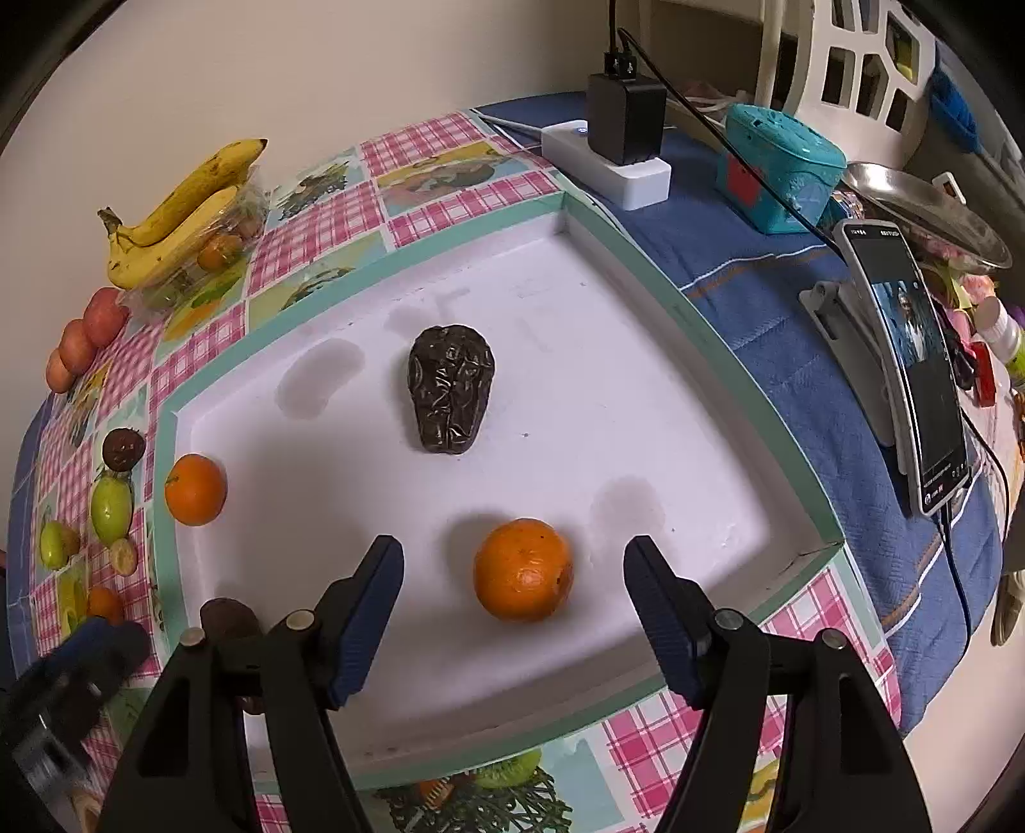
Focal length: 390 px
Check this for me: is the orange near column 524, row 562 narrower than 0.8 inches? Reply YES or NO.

NO.

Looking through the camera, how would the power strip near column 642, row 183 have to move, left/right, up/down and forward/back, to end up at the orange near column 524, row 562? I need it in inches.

left 3.3, down 8.3, back 4.0

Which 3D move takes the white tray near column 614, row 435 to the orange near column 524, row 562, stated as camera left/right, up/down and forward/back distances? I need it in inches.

left 1.5, down 1.5, back 1.9

